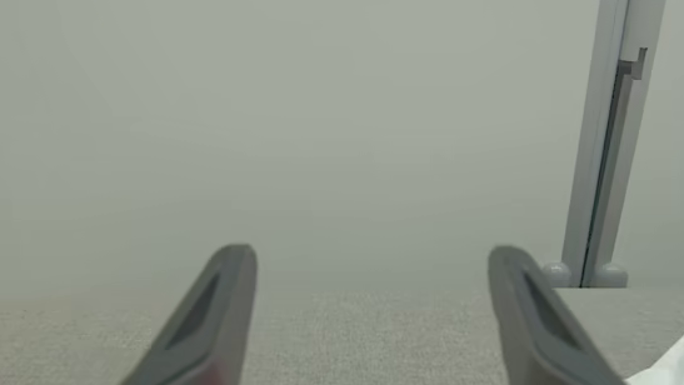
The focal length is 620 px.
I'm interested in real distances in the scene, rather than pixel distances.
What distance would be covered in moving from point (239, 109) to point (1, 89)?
24.9cm

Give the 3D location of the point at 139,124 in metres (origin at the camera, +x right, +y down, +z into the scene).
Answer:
(-0.216, -0.072, 0.681)

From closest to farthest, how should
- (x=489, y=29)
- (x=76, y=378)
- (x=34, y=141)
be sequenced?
1. (x=76, y=378)
2. (x=489, y=29)
3. (x=34, y=141)

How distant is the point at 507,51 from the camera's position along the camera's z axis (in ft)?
2.095

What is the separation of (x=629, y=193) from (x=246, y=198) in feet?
1.443

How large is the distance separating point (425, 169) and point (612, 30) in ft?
0.801

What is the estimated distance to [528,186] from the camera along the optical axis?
0.687 m

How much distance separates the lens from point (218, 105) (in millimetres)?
670

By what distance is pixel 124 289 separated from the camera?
0.748 metres

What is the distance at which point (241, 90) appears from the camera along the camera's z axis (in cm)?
66.4

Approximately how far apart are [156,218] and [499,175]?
39.3cm

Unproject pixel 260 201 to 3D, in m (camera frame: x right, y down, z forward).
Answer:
(-0.091, 0.012, 0.706)

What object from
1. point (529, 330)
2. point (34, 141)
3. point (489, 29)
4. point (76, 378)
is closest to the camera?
point (529, 330)

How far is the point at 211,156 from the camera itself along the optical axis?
27.14 inches

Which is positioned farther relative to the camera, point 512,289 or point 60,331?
point 60,331

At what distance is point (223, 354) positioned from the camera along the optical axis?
85 mm

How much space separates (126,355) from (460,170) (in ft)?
1.407

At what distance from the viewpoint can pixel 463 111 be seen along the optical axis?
2.170ft

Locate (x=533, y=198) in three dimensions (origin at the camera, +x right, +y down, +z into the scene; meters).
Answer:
(0.221, 0.007, 0.691)

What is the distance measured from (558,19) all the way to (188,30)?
37.9 centimetres

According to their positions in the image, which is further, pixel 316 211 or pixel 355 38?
pixel 316 211

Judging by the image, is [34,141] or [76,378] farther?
[34,141]

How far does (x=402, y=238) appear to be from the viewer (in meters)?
0.715
